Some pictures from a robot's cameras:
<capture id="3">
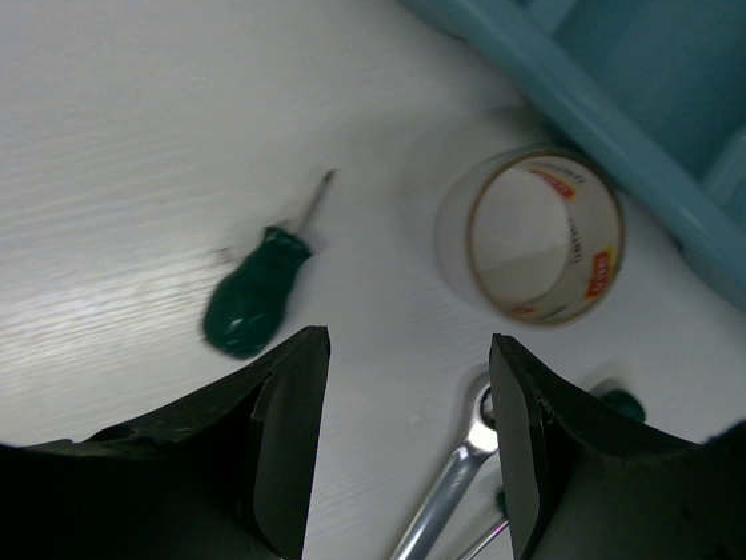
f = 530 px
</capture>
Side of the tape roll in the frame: right.
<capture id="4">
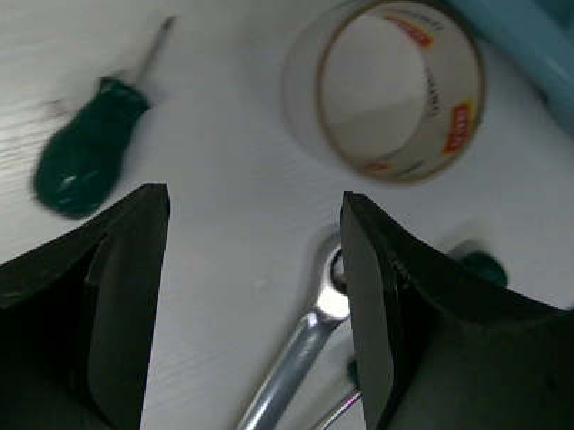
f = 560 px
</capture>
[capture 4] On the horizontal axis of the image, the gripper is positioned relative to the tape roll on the left.
